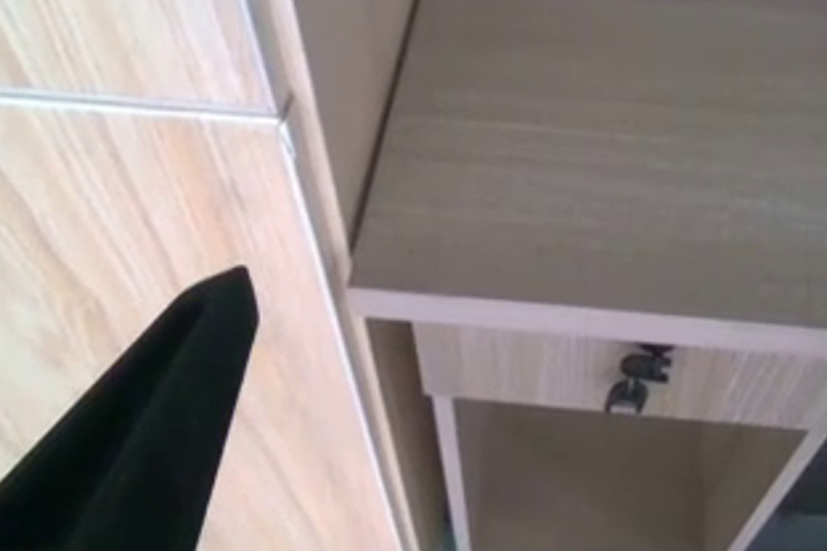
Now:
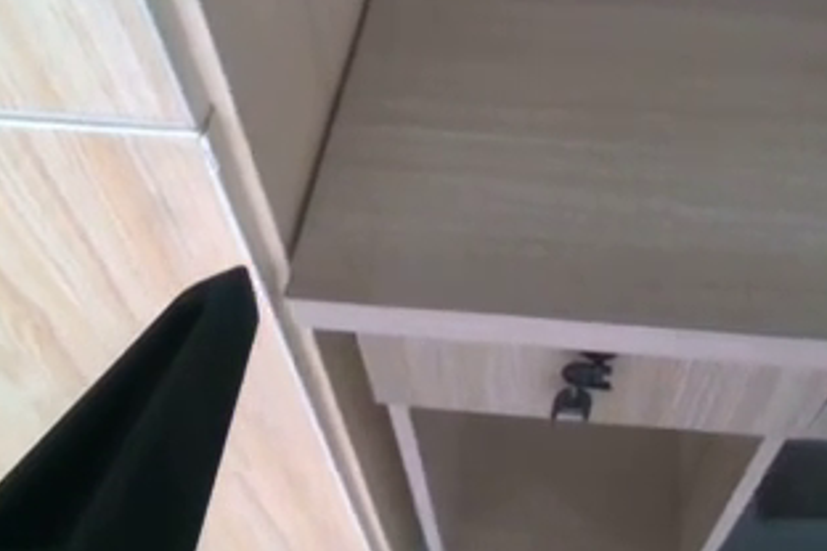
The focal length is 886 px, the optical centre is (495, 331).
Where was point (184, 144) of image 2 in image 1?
[262, 130]
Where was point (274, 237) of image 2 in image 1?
[338, 225]
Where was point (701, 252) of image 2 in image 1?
[761, 246]
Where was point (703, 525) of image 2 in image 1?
[733, 521]
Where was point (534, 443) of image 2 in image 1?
[566, 438]
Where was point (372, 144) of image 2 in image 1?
[429, 135]
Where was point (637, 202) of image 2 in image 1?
[695, 196]
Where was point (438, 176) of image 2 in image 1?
[496, 167]
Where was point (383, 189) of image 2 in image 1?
[441, 180]
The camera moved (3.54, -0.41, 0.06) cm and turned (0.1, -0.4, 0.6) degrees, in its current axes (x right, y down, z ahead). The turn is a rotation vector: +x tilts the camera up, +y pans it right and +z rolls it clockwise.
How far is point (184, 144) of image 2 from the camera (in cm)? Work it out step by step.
In image 1: (262, 130)
Lens distortion: small
Without the rotation = (262, 130) rotated by (-0.1, 0.4, -0.6) degrees = (267, 134)
Parallax in x = 267 - 184 = 83 px
Pixels from centre = 267 - 495 = -228 px
Depth = (focal length × move right - pixels from centre × move ahead) / parallax = (886 × 3.54 - (-228) × 0.06) / 83 = (3136.44 - (-13.68)) / 83 = 3150.12 / 83 = 38.0 cm
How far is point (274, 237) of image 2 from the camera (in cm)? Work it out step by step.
In image 1: (338, 225)
Lens distortion: small
Without the rotation = (338, 225) rotated by (-0.1, 0.4, -0.6) degrees = (343, 228)
Parallax in x = 343 - 274 = 69 px
Pixels from centre = 343 - 495 = -152 px
Depth = (focal length × move right - pixels from centre × move ahead) / parallax = (886 × 3.54 - (-152) × 0.06) / 69 = (3136.44 - (-9.12)) / 69 = 3145.56 / 69 = 45.6 cm
